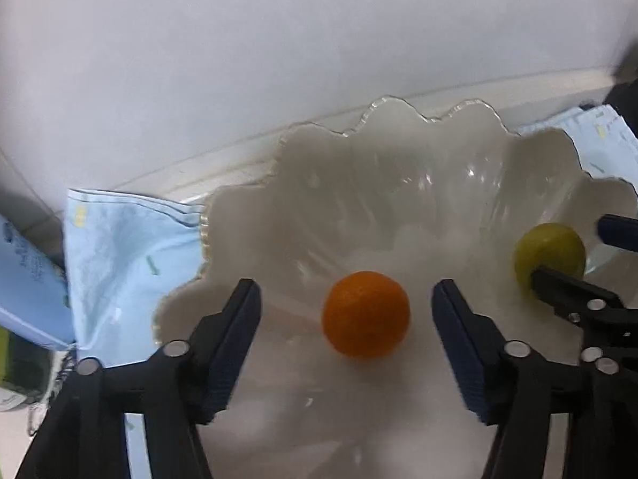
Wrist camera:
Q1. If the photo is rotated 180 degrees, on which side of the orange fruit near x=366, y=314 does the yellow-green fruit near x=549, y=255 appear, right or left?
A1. left

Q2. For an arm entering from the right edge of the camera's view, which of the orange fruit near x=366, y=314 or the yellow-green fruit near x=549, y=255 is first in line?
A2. the yellow-green fruit

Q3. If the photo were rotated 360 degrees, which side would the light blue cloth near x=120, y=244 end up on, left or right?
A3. left

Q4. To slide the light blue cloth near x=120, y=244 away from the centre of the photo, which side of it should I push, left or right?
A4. right

